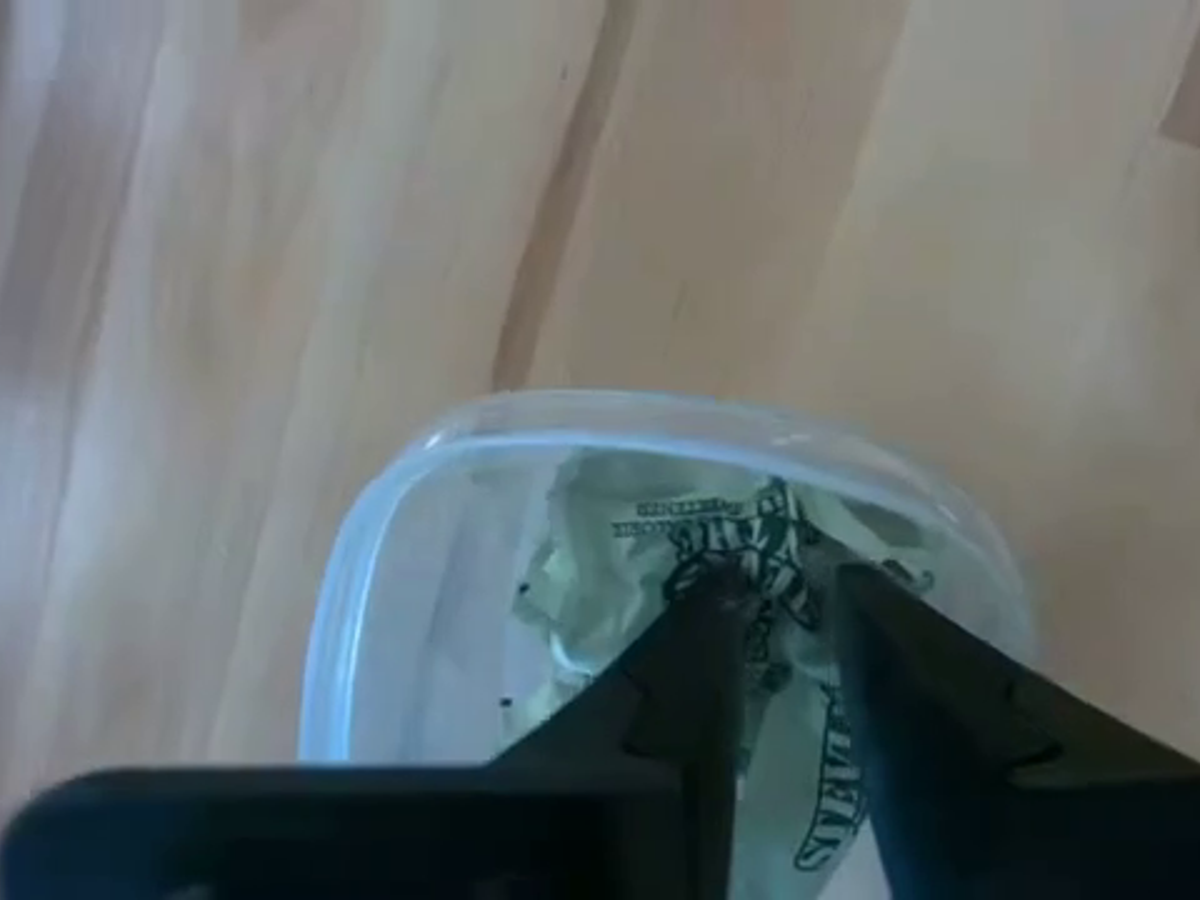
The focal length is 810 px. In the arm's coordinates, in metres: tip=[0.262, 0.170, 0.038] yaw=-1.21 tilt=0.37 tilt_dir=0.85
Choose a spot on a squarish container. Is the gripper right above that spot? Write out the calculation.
Squarish container: at (418, 661)
Going straight down, the gripper lands at: (792, 598)
Error right in the image ≈ -0.071 m
Error up in the image ≈ -0.019 m
Image right, in the arm's axes = (cos(yaw), sin(yaw)) = (cos(-1.21), sin(-1.21)) = (0.353, -0.936)
Image up, in the arm's axes = (-sin(yaw), cos(yaw)) = (0.936, 0.353)
Move = error right * image right + error up * image up = -0.071 * (0.353, -0.936) + (-0.019) * (0.936, 0.353) = (-0.043, 0.060) m
New position = tip + move = (0.262, 0.170) + (-0.043, 0.060) = (0.219, 0.230) m
Length of the move = sqrt((-0.043)^2 + 0.060^2) = 0.074 m
Lined up (within 0.02 m)? 0.074 >= 0.02, so no
